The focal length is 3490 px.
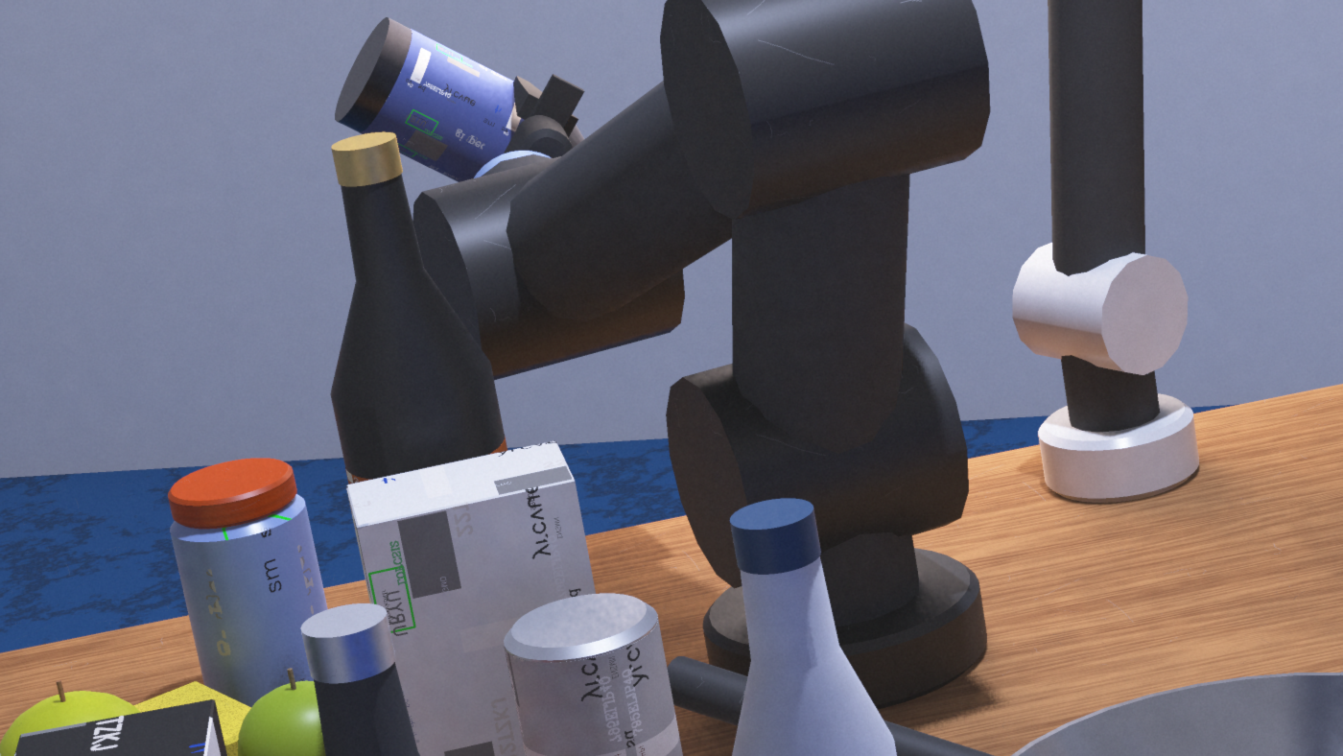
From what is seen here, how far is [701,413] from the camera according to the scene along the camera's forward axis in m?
1.635

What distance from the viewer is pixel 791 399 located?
1601 mm

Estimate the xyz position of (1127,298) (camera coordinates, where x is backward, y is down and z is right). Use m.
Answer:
(-1.821, -0.041, 0.238)

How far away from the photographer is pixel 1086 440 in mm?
1846

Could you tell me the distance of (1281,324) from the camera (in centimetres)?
428.6

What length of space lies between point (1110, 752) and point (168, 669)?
1.923ft

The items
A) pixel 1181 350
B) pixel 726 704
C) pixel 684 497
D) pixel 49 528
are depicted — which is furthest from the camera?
pixel 49 528

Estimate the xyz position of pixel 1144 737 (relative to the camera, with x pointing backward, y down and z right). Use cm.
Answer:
(-148.4, 15.3, 20.1)

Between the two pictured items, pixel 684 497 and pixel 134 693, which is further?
pixel 134 693

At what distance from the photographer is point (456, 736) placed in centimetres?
154.5

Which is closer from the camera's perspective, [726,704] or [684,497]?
[726,704]

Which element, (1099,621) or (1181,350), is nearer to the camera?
(1099,621)

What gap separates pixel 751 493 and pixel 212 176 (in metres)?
3.138

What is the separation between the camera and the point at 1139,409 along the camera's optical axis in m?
1.852

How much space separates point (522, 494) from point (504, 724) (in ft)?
0.351

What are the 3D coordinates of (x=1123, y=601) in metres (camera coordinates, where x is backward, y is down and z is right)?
(-1.718, 0.110, 0.222)

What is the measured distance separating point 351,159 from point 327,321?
311.4 cm

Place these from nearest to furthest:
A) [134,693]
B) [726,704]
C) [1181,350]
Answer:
[726,704], [134,693], [1181,350]

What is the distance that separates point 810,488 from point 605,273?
16.7cm

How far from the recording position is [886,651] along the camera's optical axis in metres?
1.630

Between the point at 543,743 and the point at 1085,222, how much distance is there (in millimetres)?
509

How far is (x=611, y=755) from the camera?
4.779 feet

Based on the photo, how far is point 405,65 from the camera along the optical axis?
2.016 m
